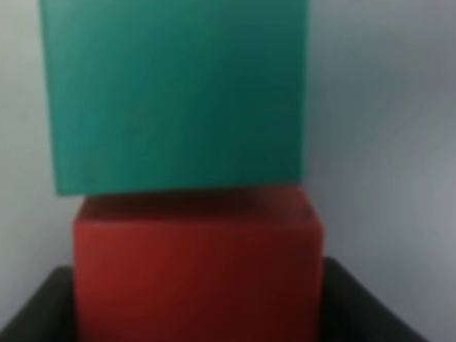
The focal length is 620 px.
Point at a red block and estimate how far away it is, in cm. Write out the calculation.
Pixel: (196, 296)
Edges: (75, 286), (320, 286)
Apparent span = 320 - 75 = 245 px
Actual span ≈ 4.1 cm
Depth = focal length × actual span / apparent span = 620 × 4.1 / 245 = 10.4 cm
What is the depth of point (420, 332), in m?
0.104
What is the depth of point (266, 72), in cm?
9.7
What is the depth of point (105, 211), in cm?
10.5
